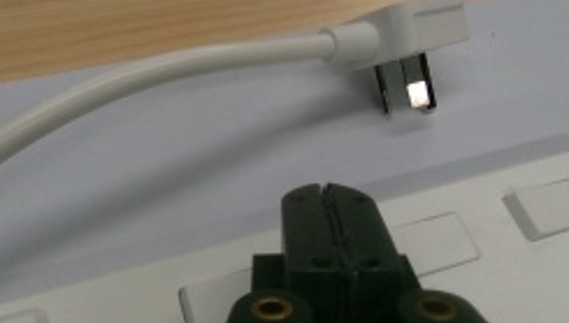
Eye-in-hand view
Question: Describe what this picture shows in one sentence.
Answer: A black gripper is over a white surface with raised rectangular parts, and a white plug with metal prongs on a thick white cable is near the top.

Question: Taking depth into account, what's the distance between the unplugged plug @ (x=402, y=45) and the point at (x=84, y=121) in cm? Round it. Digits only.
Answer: 11

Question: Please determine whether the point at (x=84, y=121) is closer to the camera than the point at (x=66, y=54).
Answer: yes

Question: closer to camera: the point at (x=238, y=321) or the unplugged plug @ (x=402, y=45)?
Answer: point at (x=238, y=321)

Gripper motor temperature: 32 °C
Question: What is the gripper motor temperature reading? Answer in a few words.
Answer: 32 °C

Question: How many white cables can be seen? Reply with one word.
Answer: One

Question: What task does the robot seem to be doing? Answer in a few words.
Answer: Handling a power plug

